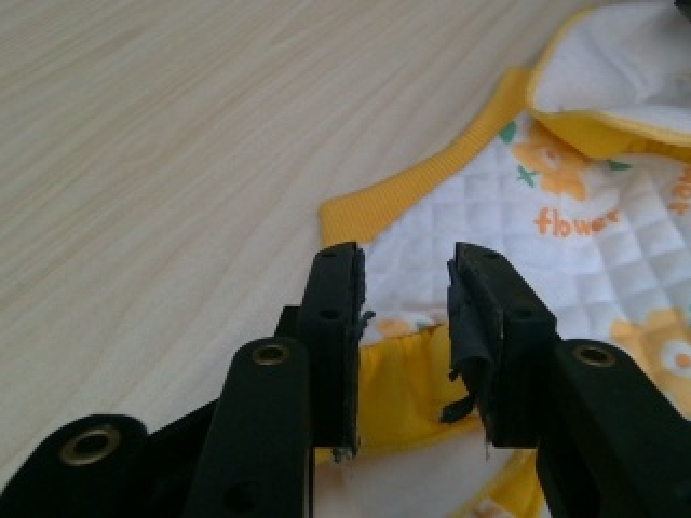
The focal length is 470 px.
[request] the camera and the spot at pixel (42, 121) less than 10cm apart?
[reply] no
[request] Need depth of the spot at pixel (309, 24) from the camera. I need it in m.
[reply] Its depth is about 0.223m.
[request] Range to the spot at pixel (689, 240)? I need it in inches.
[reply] 5.1in.
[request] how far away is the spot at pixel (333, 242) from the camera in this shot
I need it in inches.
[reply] Close to 6.7in.
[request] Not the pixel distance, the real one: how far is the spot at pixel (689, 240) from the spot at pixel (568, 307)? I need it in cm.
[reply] It's about 4.4cm.
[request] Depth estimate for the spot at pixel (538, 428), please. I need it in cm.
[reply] Close to 7.7cm.
